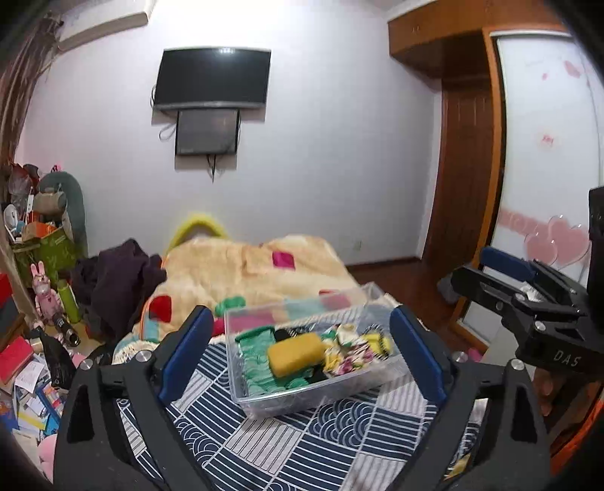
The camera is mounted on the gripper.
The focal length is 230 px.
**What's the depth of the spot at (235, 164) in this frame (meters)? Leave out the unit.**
1.40

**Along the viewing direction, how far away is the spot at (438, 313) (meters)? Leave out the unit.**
1.47

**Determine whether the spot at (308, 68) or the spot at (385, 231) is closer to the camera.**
spot at (308, 68)

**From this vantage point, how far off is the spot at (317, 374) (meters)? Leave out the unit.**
0.25

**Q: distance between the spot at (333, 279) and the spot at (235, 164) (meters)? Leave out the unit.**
1.02

